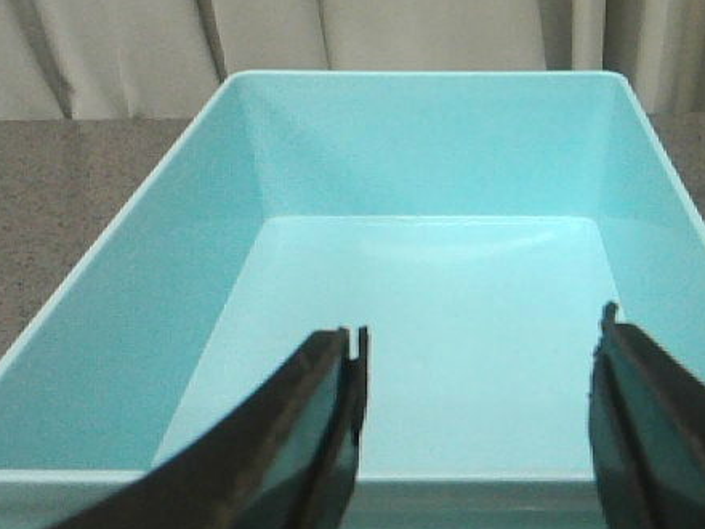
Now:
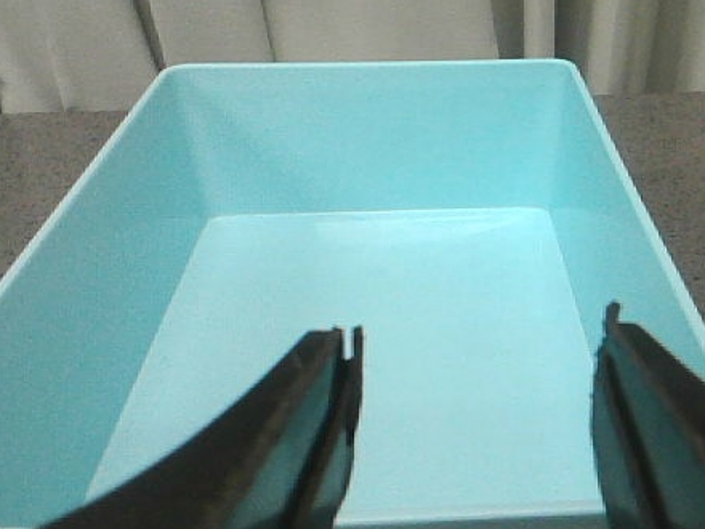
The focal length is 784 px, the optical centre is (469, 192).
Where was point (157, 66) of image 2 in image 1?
[220, 76]
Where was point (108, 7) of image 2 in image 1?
[176, 20]
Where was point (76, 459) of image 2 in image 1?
[142, 434]
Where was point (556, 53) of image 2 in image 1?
[605, 66]
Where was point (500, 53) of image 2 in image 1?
[549, 66]
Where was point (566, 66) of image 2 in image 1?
[616, 78]
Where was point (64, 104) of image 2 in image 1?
[130, 112]
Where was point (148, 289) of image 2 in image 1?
[210, 281]
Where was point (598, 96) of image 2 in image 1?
[646, 112]
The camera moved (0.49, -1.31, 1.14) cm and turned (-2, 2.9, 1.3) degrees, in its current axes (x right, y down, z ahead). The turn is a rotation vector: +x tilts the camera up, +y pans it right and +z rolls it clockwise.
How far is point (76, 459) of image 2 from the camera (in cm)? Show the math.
Same point in image 1: (142, 434)
Lens distortion: small
Without the rotation = (142, 434) rotated by (2, -2.9, -1.3) degrees = (103, 417)
Disparity in y = 417 − 459 = -42 px
Pixels from centre = 417 − 192 = 225 px
Depth = (focal length × move down − pixels from centre × move ahead) / disparity = (784 × (-1.31) − 225 × 1.14) / (-42) = (-1027.04 − 256.5) / (-42) = -1283.54 / (-42) = 30.6 cm
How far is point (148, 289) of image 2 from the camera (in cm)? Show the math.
Same point in image 1: (210, 281)
Lens distortion: small
Without the rotation = (210, 281) rotated by (2, -2.9, -1.3) degrees = (168, 261)
Disparity in y = 261 − 289 = -28 px
Pixels from centre = 261 − 192 = 69 px
Depth = (focal length × move down − pixels from centre × move ahead) / disparity = (784 × (-1.31) − 69 × 1.14) / (-28) = (-1027.04 − 78.66) / (-28) = -1105.7 / (-28) = 39.5 cm
